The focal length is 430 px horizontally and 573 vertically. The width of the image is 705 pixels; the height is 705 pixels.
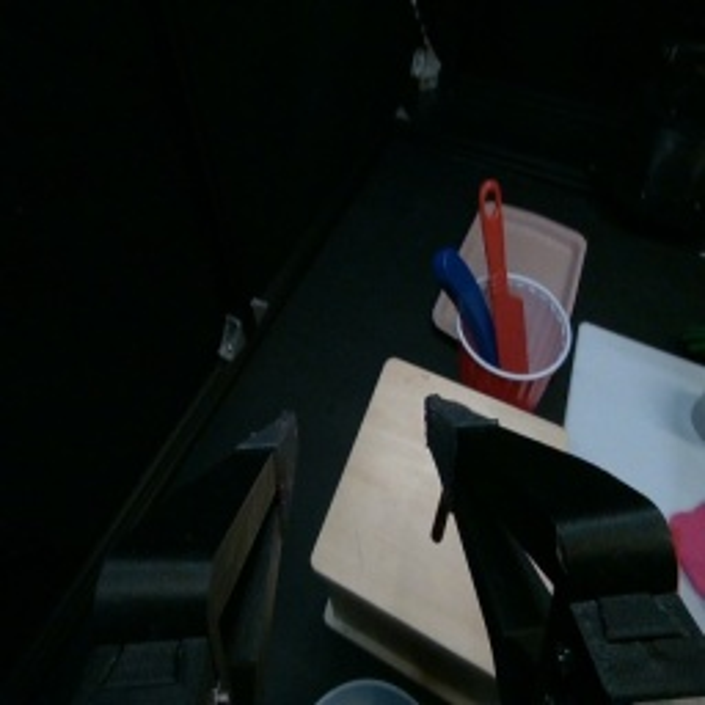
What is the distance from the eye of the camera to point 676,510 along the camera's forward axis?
0.455 metres

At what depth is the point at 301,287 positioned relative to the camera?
0.633 m

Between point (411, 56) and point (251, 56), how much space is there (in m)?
0.528

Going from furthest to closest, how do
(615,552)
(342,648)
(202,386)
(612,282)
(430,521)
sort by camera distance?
1. (612,282)
2. (202,386)
3. (342,648)
4. (430,521)
5. (615,552)

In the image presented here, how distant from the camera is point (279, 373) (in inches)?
21.53

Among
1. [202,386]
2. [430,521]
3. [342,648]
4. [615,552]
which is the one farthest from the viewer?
[202,386]

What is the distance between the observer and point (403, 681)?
1.193ft

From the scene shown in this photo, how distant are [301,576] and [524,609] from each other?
13.99 inches

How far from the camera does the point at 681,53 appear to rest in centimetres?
71.9

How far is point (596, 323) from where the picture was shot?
0.608 metres

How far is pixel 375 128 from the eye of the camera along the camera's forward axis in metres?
0.806

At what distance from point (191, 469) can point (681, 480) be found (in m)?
0.545

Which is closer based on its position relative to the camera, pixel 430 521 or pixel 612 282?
pixel 430 521

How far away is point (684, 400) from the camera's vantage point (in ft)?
1.733

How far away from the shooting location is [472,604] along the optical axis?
0.275 meters

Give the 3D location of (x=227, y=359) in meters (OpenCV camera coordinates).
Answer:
(-0.155, 0.005, 0.533)

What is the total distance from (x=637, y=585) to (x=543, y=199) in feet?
2.622

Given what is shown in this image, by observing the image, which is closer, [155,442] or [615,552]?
[615,552]

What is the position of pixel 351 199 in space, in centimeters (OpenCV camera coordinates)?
(-0.2, -20.1, 75.0)

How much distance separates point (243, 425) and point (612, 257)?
597mm

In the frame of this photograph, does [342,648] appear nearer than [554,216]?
Yes

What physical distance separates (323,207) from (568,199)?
1.442 feet

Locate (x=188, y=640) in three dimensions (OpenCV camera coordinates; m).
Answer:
(-0.024, 0.032, 0.063)
